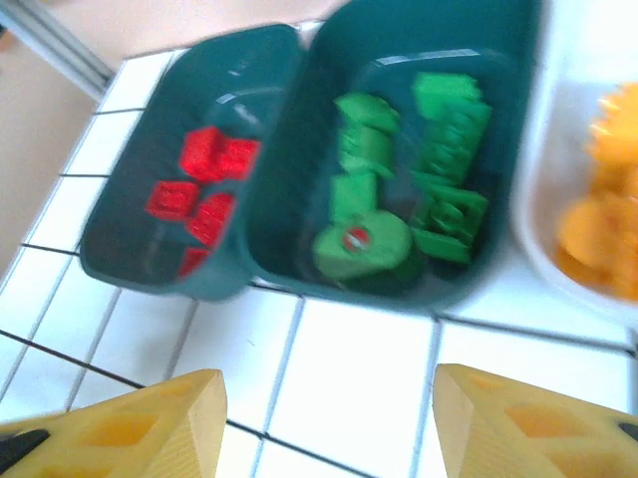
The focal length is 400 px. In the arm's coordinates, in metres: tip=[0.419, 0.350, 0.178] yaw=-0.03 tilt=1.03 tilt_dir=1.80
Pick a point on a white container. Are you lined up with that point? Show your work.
White container: pixel (543, 254)
Where the gripper would land if lowered straight down: (440, 431)
Gap right in the image ≈ 0.067 m
Gap up in the image ≈ 0.066 m
Image right, in the arm's axes = (cos(yaw), sin(yaw)) = (cos(-0.03), sin(-0.03)) = (1.000, -0.030)
Image up, in the arm's axes = (-sin(yaw), cos(yaw)) = (0.030, 1.000)
Move = gap right * image right + gap up * image up = 0.067 * (1.000, -0.030) + 0.066 * (0.030, 1.000) = (0.069, 0.064) m
Goal = tip + move = (0.419, 0.350) + (0.069, 0.064) = (0.488, 0.414) m
Length of the move = sqrt(0.069^2 + 0.064^2) = 0.094 m
Lined up (within 0.02 m)? 0.094 >= 0.02, so no
